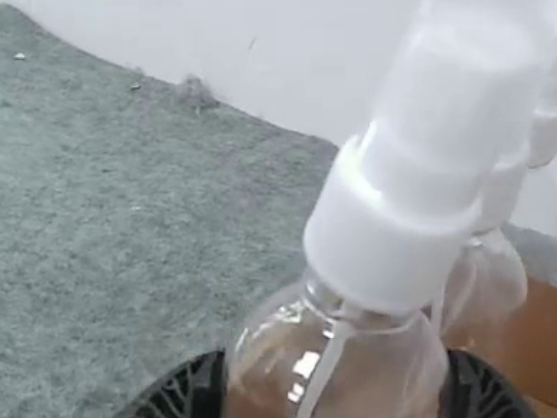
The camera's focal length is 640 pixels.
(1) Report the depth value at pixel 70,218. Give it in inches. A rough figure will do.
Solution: It's roughly 13 in from the lens.
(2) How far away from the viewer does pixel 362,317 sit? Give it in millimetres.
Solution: Its depth is about 107 mm.
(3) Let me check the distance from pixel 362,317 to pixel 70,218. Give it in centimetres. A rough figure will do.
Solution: roughly 26 cm
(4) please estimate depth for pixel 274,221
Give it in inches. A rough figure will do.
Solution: 14 in from the camera.
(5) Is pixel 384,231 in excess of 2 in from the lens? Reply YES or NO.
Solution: YES
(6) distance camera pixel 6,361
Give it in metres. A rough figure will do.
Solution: 0.24 m, roughly.
